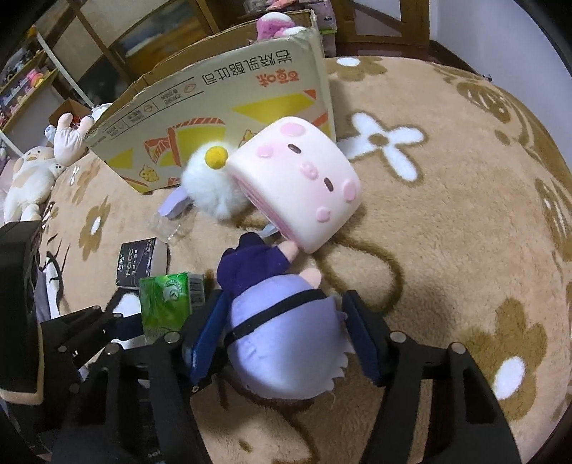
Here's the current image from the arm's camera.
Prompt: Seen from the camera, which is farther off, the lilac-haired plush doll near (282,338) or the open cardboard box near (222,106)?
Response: The open cardboard box is further.

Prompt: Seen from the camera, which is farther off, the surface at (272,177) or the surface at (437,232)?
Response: The surface at (437,232) is further.

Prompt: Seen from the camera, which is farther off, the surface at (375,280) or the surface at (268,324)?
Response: The surface at (375,280) is further.

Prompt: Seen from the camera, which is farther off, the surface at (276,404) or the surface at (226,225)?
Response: The surface at (226,225) is further.

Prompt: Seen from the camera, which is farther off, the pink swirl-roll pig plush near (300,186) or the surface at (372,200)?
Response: The surface at (372,200) is further.

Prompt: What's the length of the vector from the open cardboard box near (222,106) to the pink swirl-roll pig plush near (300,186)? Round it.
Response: Around 3 inches, point to point.

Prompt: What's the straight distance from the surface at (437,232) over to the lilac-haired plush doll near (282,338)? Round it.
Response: Estimated: 5 inches.

